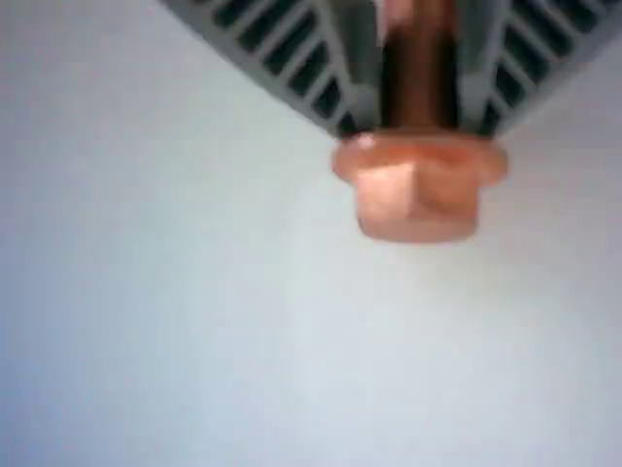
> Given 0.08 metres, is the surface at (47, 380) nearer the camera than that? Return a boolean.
false
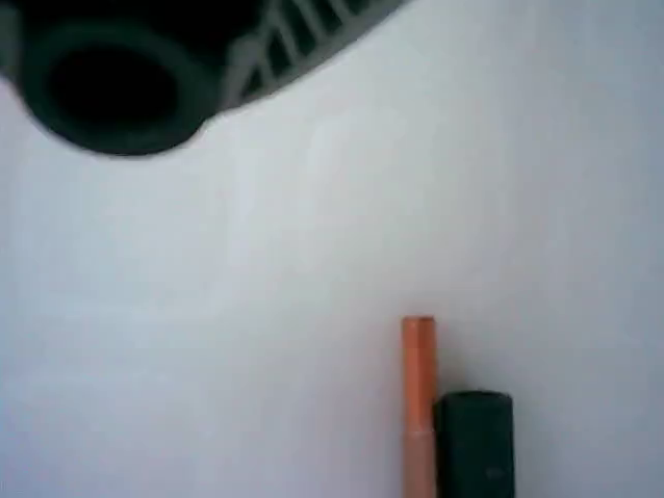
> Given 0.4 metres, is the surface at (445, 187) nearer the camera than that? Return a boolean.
true
